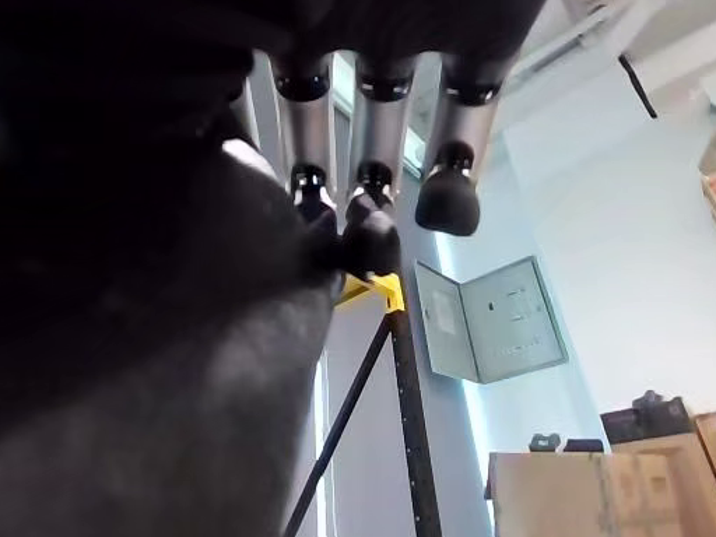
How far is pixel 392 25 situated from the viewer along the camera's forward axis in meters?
0.085

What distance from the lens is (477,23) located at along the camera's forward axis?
0.085m

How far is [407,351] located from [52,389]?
0.794 m

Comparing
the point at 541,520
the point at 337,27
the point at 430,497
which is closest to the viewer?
the point at 337,27

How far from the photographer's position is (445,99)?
0.111 m

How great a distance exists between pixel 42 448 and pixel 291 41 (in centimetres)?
7.3

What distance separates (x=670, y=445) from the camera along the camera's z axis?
128.2 centimetres

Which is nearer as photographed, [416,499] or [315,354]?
[315,354]

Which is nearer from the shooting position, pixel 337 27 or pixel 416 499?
pixel 337 27

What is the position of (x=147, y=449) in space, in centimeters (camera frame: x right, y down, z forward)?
(-3.5, 3.0, 7.0)

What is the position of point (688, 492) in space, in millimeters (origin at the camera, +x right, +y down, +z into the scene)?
(867, 592, 1191)

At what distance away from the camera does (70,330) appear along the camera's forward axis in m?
0.070

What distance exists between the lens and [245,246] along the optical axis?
0.097m

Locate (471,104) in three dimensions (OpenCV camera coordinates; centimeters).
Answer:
(2.7, -3.9, 10.9)

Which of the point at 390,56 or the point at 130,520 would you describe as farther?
the point at 390,56

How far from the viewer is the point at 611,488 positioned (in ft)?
3.472

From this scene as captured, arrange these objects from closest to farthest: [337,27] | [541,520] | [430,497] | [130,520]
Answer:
[130,520]
[337,27]
[430,497]
[541,520]

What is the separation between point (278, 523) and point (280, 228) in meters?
0.065

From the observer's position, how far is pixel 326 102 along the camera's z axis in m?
0.120

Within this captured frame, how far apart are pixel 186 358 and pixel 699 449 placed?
1.568 metres

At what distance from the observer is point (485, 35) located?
0.088m

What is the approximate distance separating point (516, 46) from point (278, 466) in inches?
3.94

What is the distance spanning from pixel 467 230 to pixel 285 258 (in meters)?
0.053
